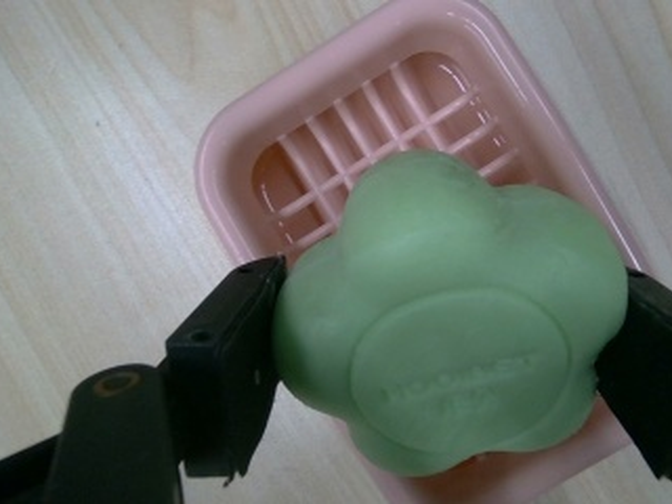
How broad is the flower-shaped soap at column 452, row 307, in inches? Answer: Around 2.2 in, I'd say.
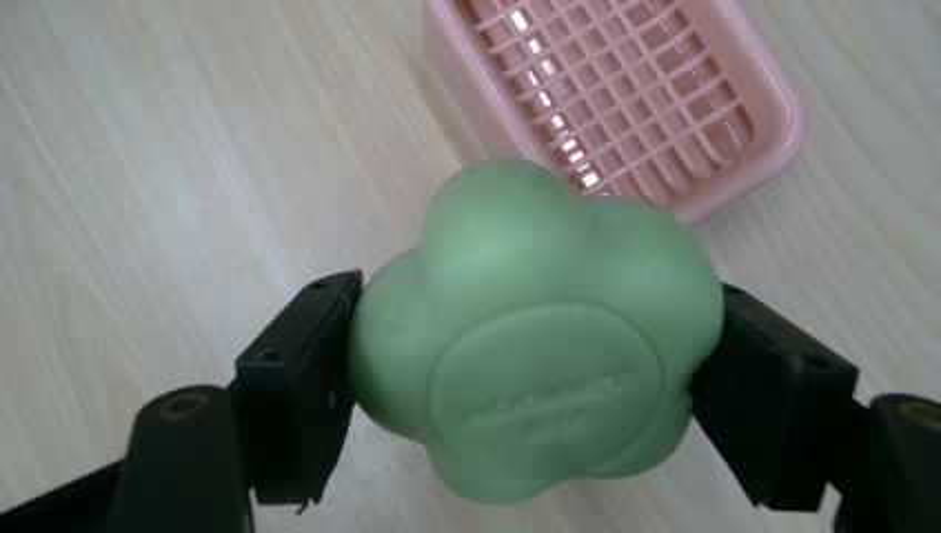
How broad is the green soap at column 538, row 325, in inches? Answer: Around 2.3 in, I'd say.
